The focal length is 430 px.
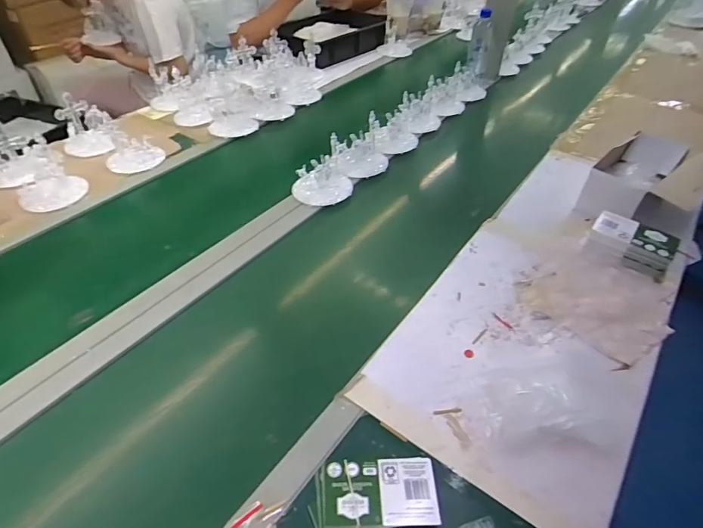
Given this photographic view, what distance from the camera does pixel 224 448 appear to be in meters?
0.554

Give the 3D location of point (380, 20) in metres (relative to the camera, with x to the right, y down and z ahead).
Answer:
(0.107, -0.895, 1.585)

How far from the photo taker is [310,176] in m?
0.925

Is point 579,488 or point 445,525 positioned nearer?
point 445,525

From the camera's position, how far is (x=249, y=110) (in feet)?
3.837

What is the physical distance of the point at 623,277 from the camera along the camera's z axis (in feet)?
2.377

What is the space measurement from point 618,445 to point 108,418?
2.345 feet

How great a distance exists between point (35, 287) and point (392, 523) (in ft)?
2.122

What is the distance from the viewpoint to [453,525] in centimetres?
46.8

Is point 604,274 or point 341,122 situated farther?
point 341,122

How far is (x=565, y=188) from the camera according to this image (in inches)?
35.09

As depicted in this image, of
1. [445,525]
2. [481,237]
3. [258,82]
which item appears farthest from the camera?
[258,82]

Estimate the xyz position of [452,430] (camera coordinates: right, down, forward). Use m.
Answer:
(0.131, 0.216, 0.560)

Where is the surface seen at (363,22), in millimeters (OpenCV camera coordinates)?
(45, -926, 1651)

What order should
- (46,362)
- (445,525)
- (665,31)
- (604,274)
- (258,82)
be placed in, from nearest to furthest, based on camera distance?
(445,525) → (46,362) → (604,274) → (258,82) → (665,31)

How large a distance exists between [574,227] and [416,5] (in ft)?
4.134

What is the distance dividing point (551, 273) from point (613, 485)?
0.349 m

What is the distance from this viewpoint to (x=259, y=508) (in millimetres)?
490

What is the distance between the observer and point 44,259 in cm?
71.5

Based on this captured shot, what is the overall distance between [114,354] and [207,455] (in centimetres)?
24.2

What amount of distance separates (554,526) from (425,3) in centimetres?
174.5

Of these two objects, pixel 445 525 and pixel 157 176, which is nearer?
pixel 445 525

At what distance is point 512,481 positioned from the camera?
0.514 metres
